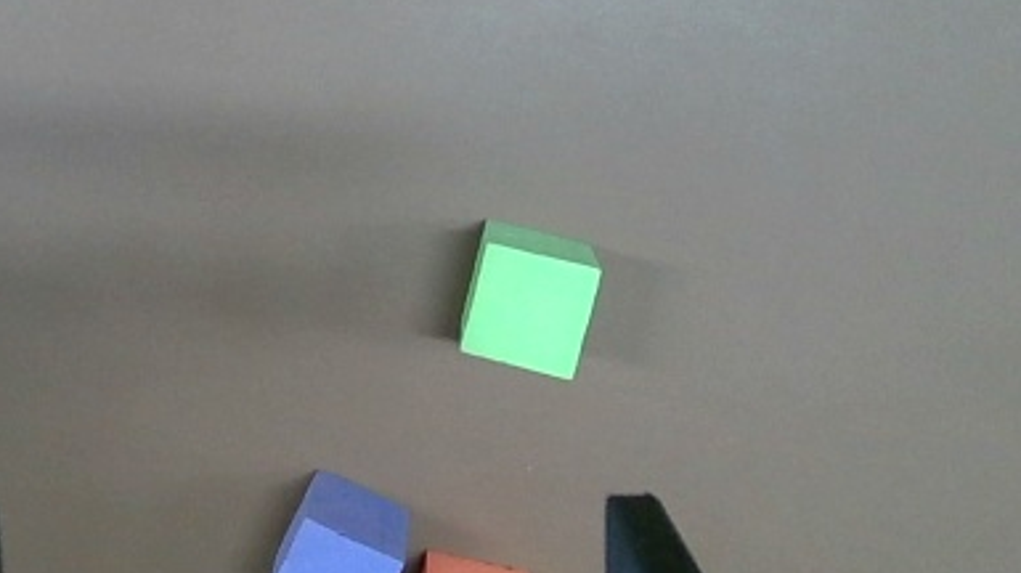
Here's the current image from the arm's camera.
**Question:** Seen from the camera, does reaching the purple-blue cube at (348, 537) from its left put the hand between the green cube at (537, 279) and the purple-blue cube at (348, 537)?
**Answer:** no

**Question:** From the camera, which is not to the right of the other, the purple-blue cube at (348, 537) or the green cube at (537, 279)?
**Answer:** the purple-blue cube

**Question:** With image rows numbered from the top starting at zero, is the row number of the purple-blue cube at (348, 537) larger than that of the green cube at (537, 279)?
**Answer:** yes

